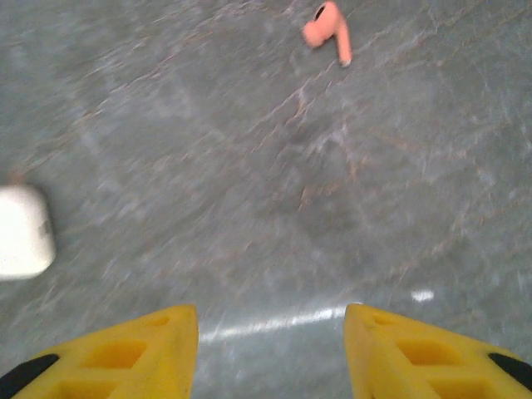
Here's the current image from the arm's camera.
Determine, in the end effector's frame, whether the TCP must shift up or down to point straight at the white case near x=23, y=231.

To aim directly at the white case near x=23, y=231, the end effector must shift, in its own frame, down.

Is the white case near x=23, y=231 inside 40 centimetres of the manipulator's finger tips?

Yep.

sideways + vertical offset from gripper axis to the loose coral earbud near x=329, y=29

It's 3.1 centimetres right and 7.7 centimetres up in the gripper's frame.

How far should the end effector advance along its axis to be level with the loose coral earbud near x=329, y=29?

12.1 centimetres.

